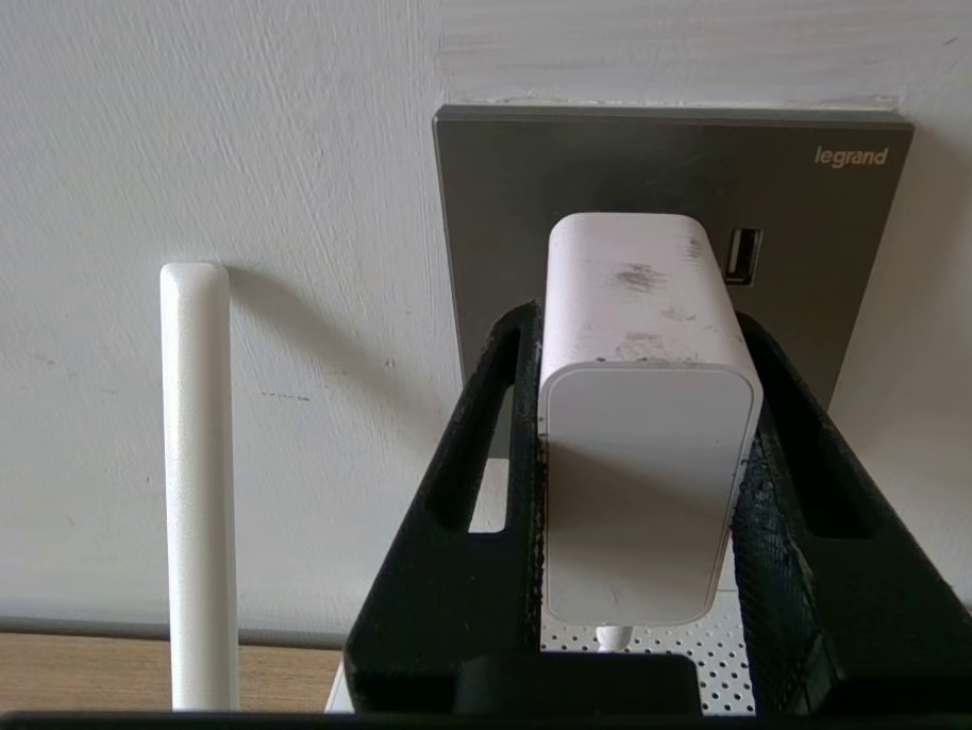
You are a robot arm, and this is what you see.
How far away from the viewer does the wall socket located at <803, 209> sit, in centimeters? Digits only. 13.4
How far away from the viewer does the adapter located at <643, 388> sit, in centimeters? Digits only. 9.4
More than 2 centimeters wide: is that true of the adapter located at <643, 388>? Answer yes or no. yes
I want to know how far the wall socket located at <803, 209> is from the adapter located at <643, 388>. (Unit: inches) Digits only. 2.5
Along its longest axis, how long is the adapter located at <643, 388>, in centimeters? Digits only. 7.3
